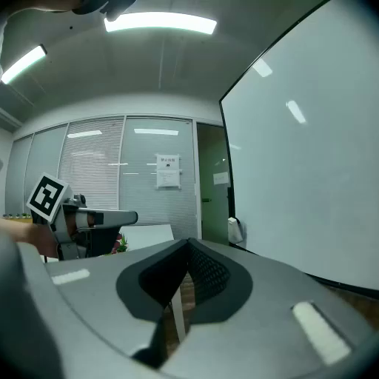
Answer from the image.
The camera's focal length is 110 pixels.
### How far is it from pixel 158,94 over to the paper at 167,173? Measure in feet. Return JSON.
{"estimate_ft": 4.8}

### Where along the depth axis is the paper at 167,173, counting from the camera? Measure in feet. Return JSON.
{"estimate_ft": 5.0}

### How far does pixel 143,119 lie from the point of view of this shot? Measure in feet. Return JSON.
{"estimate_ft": 4.9}

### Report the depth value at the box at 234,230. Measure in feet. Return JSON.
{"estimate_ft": 1.6}

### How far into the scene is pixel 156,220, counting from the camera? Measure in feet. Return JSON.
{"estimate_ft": 4.7}

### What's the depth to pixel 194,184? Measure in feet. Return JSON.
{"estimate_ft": 5.3}

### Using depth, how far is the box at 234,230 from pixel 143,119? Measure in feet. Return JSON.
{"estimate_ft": 6.1}

